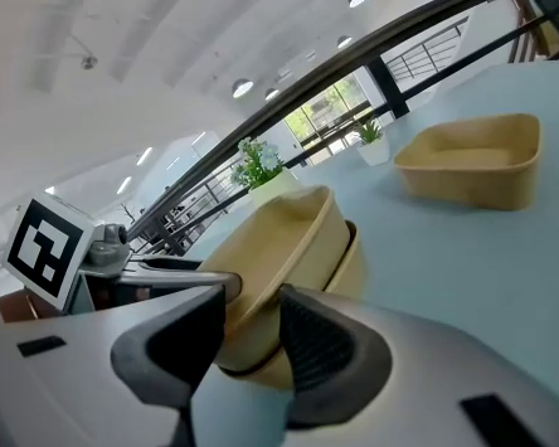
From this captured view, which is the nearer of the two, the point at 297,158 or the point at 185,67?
the point at 297,158

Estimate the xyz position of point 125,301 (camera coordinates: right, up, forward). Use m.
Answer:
(-0.113, -0.064, 0.114)

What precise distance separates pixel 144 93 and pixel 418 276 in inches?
177.32

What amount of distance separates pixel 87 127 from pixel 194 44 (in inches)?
98.86

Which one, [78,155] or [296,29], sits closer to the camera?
[78,155]

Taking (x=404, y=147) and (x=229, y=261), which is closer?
(x=229, y=261)

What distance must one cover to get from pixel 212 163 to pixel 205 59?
414.1cm

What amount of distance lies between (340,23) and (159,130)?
5500mm

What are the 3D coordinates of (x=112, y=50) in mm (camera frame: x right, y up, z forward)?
(-2447, 2503, 1450)

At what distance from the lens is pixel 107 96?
1.96m

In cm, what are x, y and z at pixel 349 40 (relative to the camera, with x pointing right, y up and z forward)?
(217.3, 497.6, 379.2)

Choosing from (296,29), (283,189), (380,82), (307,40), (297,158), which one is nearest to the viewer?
(283,189)

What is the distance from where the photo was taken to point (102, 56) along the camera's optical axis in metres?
1.40

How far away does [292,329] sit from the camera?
0.310 feet

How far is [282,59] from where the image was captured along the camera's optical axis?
13.862ft

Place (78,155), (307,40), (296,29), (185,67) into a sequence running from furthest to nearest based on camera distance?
(307,40), (296,29), (185,67), (78,155)

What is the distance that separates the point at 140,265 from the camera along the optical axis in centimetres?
14.1

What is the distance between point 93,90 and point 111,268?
384.4cm

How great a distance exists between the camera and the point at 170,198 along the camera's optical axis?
3.040ft

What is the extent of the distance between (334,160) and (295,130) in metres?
5.81

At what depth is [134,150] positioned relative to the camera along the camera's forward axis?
2664mm

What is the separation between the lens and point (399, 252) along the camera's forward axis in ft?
0.57

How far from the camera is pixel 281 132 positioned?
578.6 centimetres
